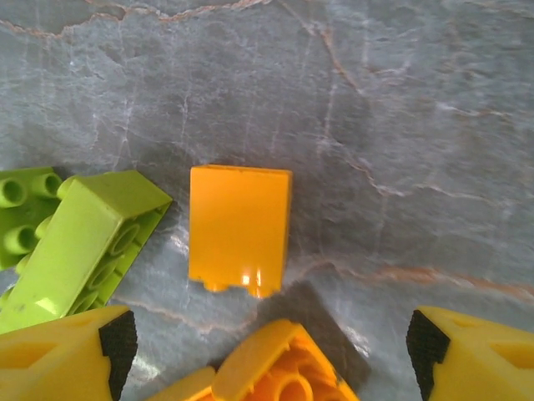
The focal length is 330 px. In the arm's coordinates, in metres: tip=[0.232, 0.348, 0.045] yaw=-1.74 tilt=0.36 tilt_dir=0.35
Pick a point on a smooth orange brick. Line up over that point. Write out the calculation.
Smooth orange brick: pixel (239, 228)
Going straight down, the gripper lands at: (285, 281)
Error right in the image ≈ -0.012 m
Error up in the image ≈ 0.023 m
Image right, in the arm's axes = (cos(yaw), sin(yaw)) = (cos(-1.74), sin(-1.74)) = (-0.168, -0.986)
Image up, in the arm's axes = (-sin(yaw), cos(yaw)) = (0.986, -0.168)
Move = error right · image right + error up · image up = -0.012 · (-0.168, -0.986) + 0.023 · (0.986, -0.168) = (0.025, 0.008) m
Target = tip + move = (0.232, 0.348) + (0.025, 0.008) = (0.257, 0.356) m
Length of the move = √(0.025² + 0.008²) = 0.026 m
Lined up before moving (within 0.02 m)? 0.026 ≥ 0.02, so no
